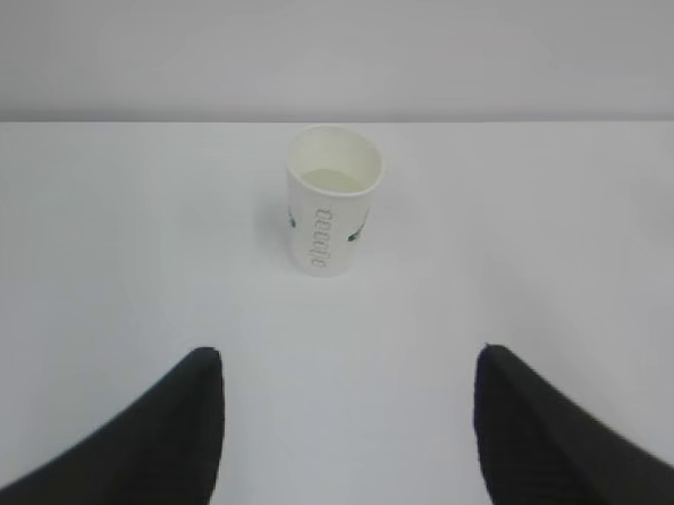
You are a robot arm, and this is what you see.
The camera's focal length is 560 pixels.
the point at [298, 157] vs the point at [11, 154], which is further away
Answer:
The point at [11, 154].
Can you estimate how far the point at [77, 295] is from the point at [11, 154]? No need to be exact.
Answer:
21 centimetres.
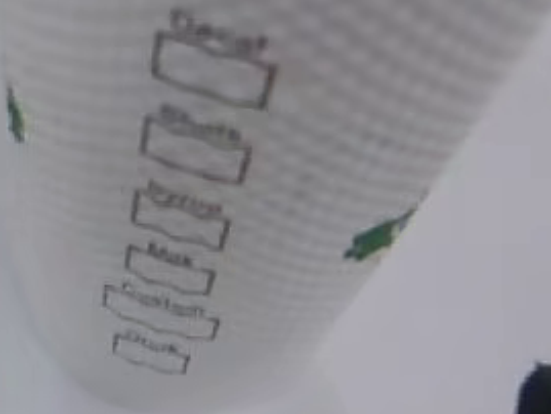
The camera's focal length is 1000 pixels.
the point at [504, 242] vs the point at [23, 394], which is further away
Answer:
The point at [504, 242].
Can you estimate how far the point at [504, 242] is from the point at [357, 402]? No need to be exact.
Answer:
5 centimetres.
